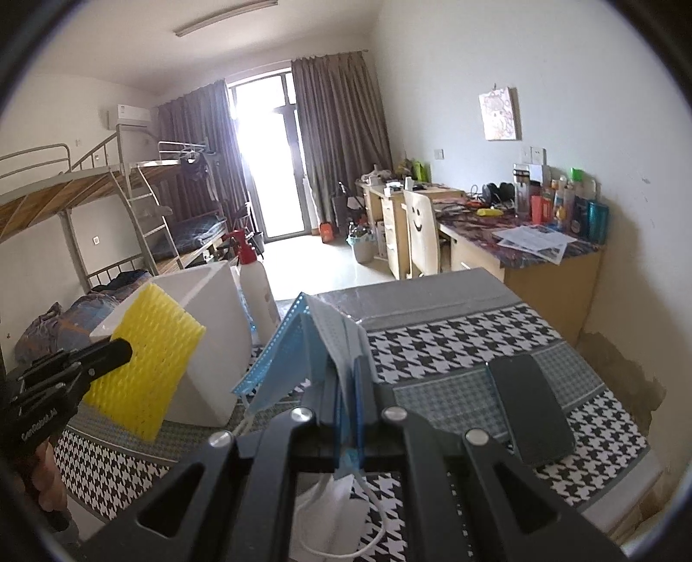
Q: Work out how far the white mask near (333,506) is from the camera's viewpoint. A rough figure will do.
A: 183 mm
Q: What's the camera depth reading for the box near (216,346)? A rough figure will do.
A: 295 mm
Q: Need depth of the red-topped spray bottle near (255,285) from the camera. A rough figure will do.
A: 377 mm
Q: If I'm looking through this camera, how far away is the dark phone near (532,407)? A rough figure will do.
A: 228 mm
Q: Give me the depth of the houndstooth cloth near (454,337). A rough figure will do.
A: 383 mm
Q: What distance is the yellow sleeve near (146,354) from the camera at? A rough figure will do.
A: 153 mm
